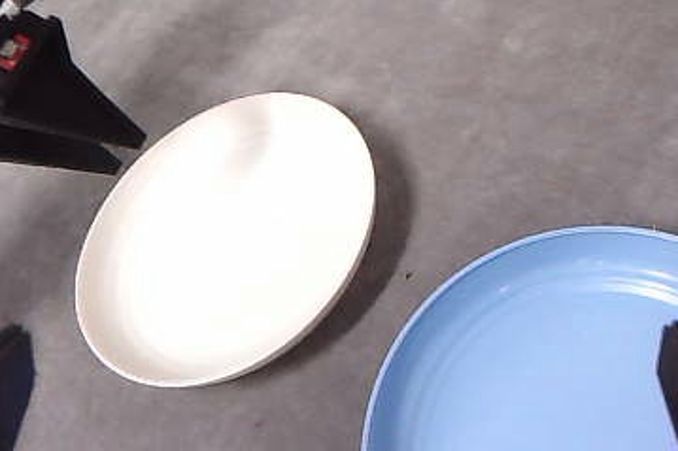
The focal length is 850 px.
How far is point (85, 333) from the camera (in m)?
0.485
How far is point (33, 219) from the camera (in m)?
0.620
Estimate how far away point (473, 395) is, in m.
0.393
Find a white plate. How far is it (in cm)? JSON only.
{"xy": [227, 242], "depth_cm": 51.9}
